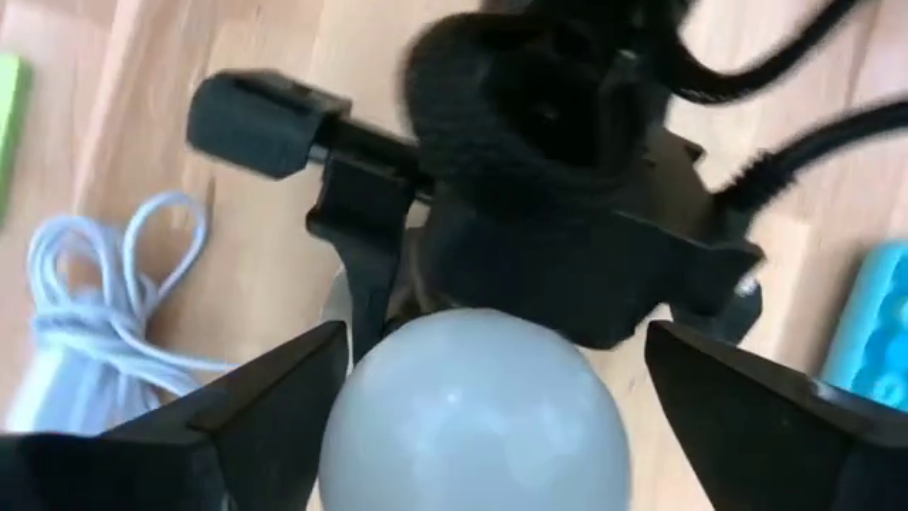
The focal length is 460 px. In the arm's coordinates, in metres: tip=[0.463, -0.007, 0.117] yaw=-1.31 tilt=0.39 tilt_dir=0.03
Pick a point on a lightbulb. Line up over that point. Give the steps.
Lightbulb: at (475, 418)
Going straight down, the gripper lands at: (502, 336)
Error right in the picture ~ -0.010 m
Error up in the picture ~ -0.008 m
Picture right, in the arm's axes = (cos(yaw), sin(yaw)) = (cos(-1.31), sin(-1.31)) = (0.258, -0.966)
Picture up, in the arm's axes = (-sin(yaw), cos(yaw)) = (0.966, 0.258)
Move = error right * picture right + error up * picture up = -0.010 * (0.258, -0.966) + (-0.008) * (0.966, 0.258) = (-0.010, 0.008) m
Goal = tip + move = (0.463, -0.007) + (-0.010, 0.008) = (0.453, 0.001) m
Length of the move = sqrt((-0.010)**2 + 0.008**2) = 0.013 m
Lined up before the move (within 0.02 m)? 0.013 < 0.02, so yes
